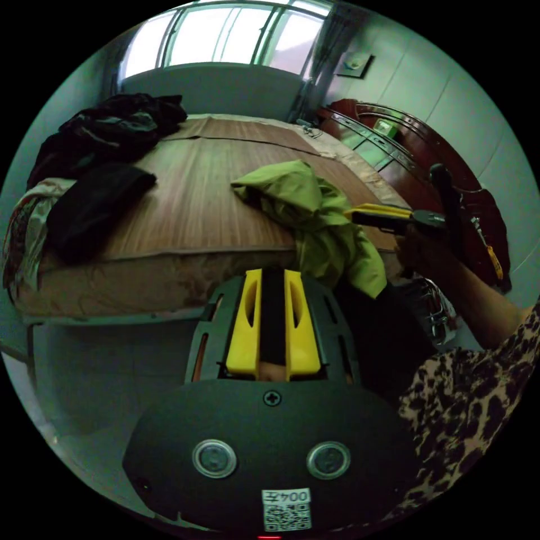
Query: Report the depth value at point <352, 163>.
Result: Around 42.5 inches.
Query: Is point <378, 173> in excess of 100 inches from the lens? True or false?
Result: False
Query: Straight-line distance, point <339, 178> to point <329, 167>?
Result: roughly 5.8 inches
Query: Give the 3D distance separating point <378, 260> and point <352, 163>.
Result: Just about 46.9 inches.
